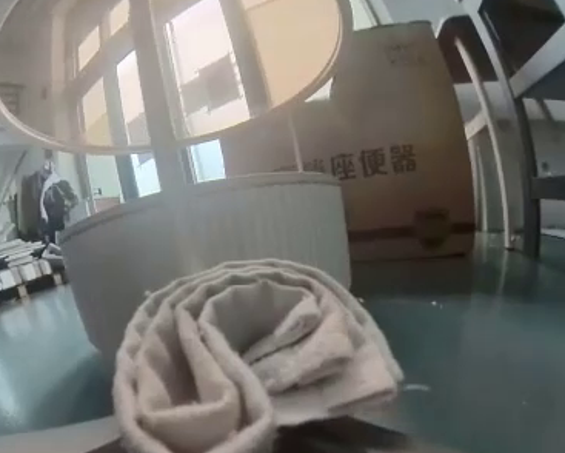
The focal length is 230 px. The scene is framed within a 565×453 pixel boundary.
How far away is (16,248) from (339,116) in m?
2.674

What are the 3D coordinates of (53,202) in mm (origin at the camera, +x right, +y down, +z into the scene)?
(-2400, -421, 1811)

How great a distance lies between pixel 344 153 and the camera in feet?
2.201

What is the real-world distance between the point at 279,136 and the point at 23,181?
3.444 meters

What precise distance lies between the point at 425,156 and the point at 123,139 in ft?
2.580

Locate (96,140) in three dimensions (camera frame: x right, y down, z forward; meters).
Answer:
(-0.431, -0.236, 0.458)

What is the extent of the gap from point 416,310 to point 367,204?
14.95 inches

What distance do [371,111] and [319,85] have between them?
20.6cm

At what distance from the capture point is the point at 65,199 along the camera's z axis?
75.18 inches

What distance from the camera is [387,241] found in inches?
25.83

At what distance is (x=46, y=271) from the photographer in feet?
4.948

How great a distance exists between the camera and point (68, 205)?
6.264 feet

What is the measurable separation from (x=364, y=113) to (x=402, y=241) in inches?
14.20

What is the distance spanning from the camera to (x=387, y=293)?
420 millimetres

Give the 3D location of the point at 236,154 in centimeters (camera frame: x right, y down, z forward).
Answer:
(-14.2, -23.6, 75.8)

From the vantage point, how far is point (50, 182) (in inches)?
72.94

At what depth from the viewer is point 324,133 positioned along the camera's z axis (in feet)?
2.235

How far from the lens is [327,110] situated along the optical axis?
675mm
